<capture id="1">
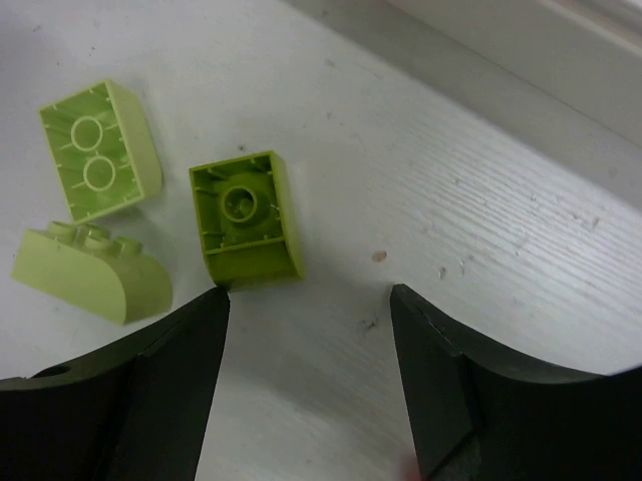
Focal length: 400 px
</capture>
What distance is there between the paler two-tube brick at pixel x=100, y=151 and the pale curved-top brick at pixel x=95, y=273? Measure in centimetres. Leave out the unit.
4.7

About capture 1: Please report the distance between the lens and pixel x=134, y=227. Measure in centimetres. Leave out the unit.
16.7

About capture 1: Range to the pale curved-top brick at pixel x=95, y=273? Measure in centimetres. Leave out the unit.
13.6

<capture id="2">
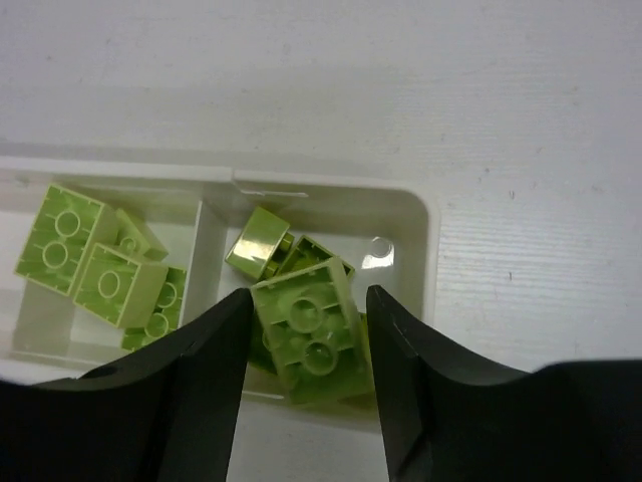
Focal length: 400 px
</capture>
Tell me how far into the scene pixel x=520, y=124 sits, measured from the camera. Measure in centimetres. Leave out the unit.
22.1

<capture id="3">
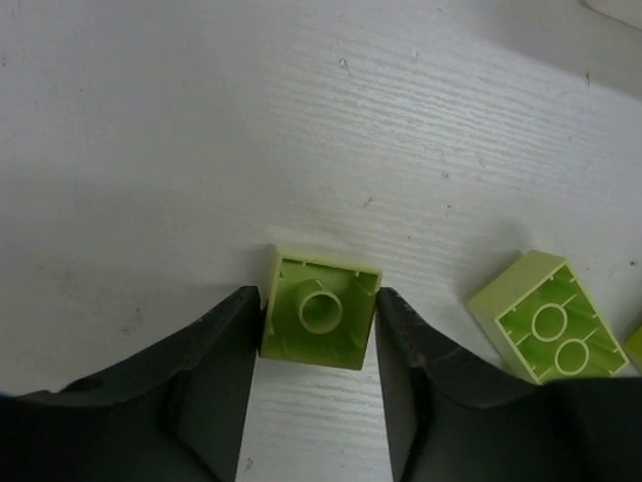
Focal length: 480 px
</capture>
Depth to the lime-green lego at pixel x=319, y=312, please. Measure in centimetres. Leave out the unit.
13.9

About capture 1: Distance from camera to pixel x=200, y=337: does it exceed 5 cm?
yes

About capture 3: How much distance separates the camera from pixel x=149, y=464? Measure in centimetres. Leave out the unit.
6.7

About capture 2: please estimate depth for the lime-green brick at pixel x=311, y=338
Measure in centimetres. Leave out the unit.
16.7

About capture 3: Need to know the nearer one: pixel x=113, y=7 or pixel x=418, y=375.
pixel x=418, y=375

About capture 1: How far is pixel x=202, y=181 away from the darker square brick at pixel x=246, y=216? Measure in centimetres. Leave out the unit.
2.0

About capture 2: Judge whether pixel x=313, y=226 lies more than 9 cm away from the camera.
yes

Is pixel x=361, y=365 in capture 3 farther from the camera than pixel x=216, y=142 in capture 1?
no

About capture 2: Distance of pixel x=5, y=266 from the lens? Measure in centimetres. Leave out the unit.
24.5

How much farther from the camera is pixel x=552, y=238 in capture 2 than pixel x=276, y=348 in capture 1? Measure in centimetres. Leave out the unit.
4.8

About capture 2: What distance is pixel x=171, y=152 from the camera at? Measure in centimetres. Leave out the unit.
24.8

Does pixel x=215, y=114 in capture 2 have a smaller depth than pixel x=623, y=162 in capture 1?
no

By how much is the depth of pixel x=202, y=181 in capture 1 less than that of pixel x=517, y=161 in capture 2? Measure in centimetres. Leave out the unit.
7.6

